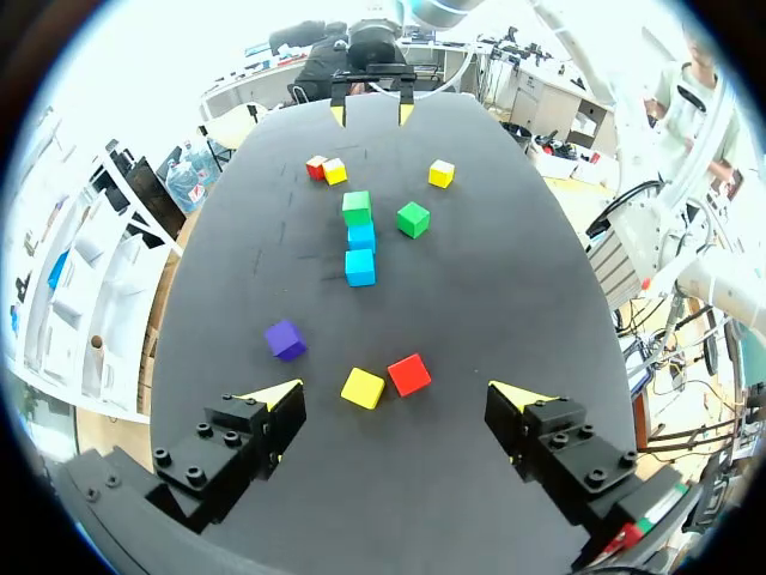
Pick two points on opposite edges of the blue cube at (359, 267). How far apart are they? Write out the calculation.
True size ≈ 3.9 cm
Opposite edges: (358, 251), (361, 285)
Size in the image = √((361 - 358)² + (285 - 251)²) = 34 px
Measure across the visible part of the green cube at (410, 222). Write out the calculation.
True size ≈ 4.0 cm
Opposite edges: (402, 231), (424, 209)
Size in the image = √((424 - 402)² + (231 - 209)²) = 31 px
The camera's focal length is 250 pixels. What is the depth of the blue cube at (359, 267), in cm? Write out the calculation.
Distance = focal length · true size / size in the image = 250 · 3.9 / 34 = 28.7 cm
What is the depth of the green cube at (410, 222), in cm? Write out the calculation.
Distance = focal length · true size / size in the image = 250 · 4.0 / 31 = 32.3 cm
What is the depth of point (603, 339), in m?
0.248
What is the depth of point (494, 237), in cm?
32.3
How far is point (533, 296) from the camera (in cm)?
28.1
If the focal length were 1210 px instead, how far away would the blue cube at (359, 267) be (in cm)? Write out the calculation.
Distance = focal length · true size / size in the image = 1210 · 3.9 / 34 = 138.8 cm
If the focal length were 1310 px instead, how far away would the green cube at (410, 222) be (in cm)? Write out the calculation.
Distance = focal length · true size / size in the image = 1310 · 4.0 / 31 = 169.0 cm
